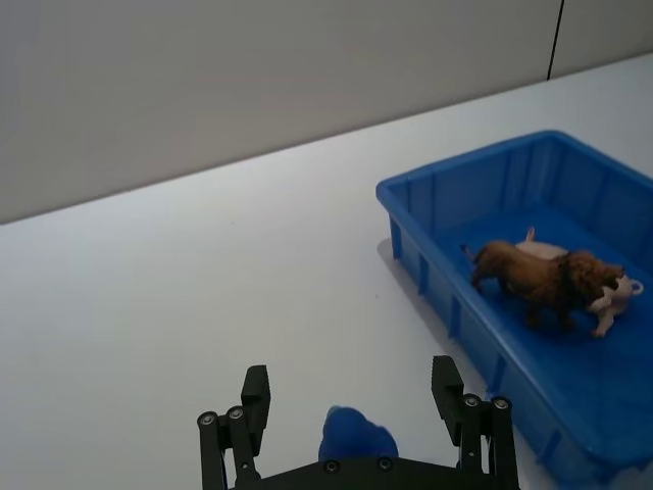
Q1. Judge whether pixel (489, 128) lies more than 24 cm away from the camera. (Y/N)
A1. Y

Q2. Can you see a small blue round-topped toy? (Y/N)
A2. Y

